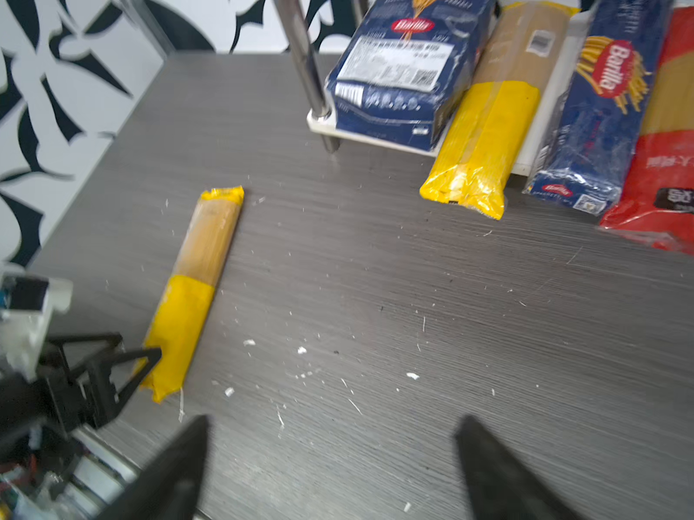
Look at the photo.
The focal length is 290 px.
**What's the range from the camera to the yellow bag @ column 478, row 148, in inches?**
12.2 in

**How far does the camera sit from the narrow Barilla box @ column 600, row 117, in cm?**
28.3 cm

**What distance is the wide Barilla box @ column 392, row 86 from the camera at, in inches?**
12.7 in

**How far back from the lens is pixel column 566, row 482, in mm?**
271 mm

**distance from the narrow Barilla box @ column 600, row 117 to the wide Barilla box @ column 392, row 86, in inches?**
7.8 in

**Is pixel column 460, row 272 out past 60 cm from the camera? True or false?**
false

